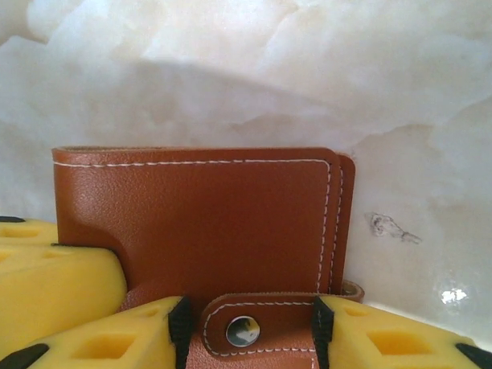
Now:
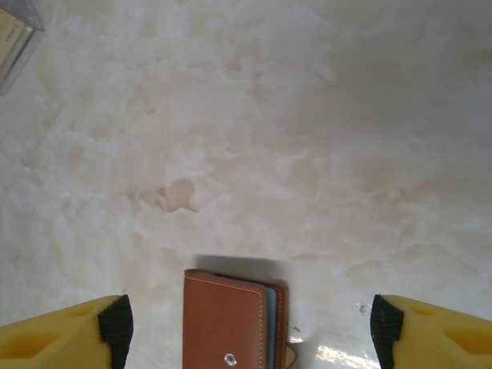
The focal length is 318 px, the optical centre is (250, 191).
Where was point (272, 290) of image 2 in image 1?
hidden
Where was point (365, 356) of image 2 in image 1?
hidden
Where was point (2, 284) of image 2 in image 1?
out of view
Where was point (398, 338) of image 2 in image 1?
on the gripper
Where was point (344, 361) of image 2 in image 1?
hidden
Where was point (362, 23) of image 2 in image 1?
out of view
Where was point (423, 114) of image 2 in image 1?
out of view
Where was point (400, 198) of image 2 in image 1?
out of view
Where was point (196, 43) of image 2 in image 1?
out of view
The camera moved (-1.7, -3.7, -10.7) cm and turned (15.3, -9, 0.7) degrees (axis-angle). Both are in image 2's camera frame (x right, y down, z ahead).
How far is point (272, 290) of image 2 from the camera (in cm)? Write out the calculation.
Match in image 1: hidden, so can't triangulate
Depth by eye ≈ 20.5 cm
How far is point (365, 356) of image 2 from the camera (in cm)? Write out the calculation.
Match in image 1: hidden, so can't triangulate
Depth by eye ≈ 18.9 cm
